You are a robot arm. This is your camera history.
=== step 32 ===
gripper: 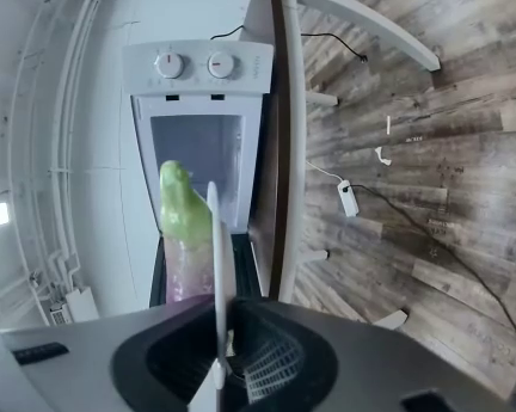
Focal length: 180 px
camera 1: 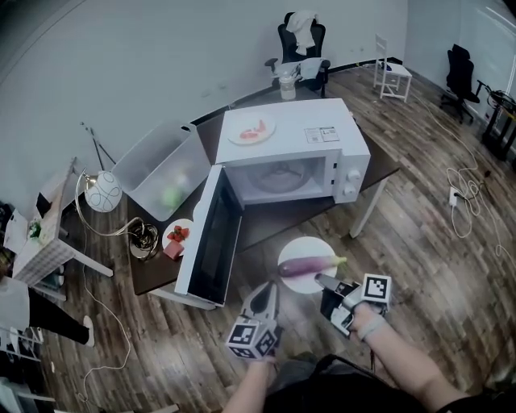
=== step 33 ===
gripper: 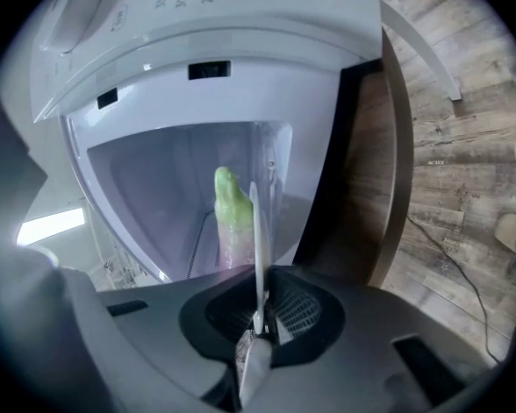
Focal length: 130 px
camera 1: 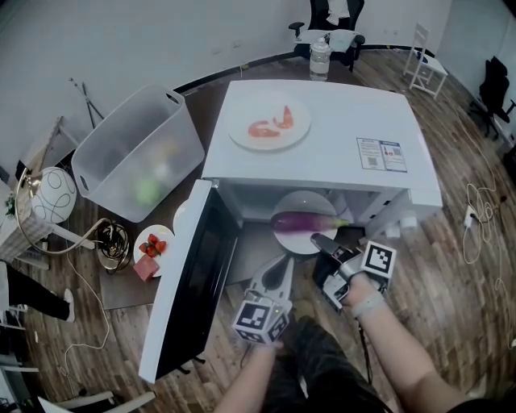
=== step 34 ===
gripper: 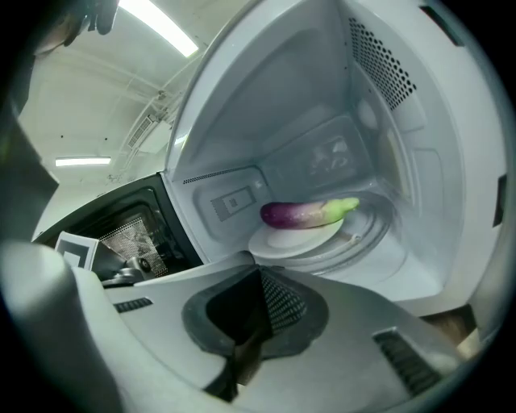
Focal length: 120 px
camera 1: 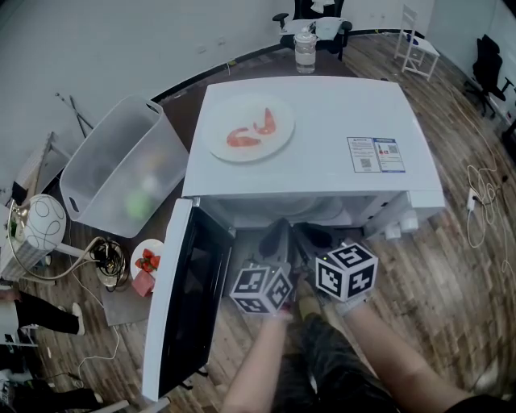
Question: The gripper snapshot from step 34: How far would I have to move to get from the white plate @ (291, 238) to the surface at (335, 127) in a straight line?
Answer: 9.9 inches

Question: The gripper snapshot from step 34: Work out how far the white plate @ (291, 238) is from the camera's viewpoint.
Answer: 6.1 inches

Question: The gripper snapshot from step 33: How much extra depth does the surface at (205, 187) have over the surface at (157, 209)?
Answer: 7.3 inches

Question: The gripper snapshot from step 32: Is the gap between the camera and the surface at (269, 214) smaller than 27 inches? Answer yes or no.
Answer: yes

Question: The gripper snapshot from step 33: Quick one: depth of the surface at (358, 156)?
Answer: 3.0 inches

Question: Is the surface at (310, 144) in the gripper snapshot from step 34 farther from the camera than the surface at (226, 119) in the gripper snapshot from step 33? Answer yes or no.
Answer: yes

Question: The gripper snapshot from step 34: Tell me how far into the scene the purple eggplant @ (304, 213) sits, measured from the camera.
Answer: 5.9 inches

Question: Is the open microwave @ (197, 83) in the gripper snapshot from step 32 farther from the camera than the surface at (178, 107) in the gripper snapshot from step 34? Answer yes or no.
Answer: no

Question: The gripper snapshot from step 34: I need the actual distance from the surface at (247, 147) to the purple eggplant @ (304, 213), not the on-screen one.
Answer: 6.6 inches

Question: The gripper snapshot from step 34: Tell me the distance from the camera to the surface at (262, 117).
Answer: 5.6 inches

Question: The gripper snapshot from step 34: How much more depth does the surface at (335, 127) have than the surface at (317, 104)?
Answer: 2.4 inches

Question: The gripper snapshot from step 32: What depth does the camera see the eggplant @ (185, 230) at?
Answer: 3.5 inches

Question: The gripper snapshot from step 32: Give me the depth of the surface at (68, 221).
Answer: 60.8 inches

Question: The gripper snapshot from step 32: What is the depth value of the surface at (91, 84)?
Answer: 63.7 inches

